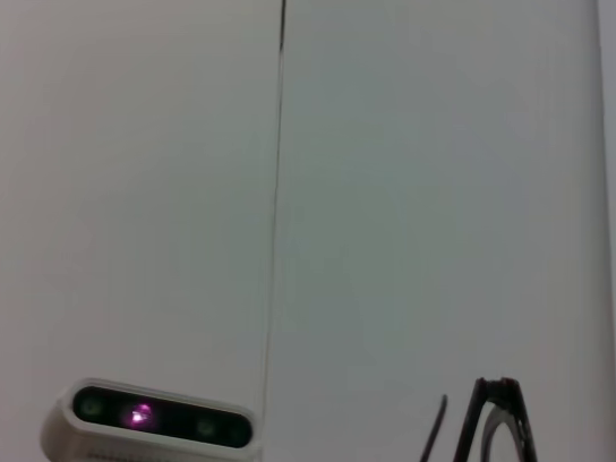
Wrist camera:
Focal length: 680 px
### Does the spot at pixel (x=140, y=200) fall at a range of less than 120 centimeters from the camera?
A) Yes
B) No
A)

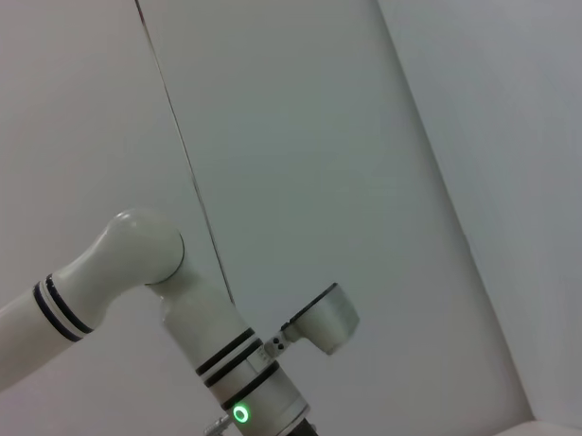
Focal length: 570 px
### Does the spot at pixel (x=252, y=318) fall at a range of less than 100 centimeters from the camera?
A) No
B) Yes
B)

